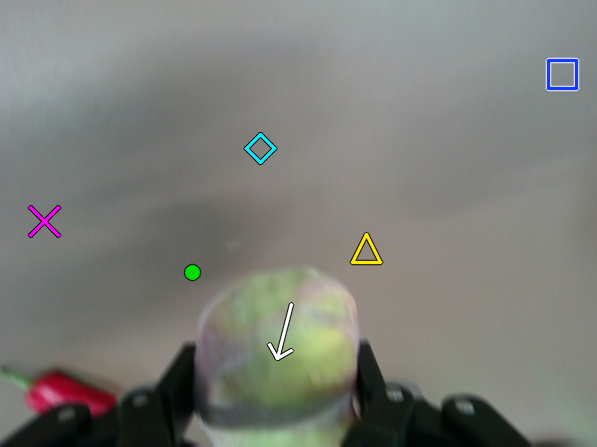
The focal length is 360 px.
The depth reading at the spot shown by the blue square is 257 mm.
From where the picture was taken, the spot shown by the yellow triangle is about 333 mm away.
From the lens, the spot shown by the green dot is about 347 mm away.
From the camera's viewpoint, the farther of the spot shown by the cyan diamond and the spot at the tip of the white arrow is the spot shown by the cyan diamond.
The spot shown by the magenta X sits 319 mm from the camera.
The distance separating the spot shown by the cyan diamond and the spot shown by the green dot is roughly 143 mm.
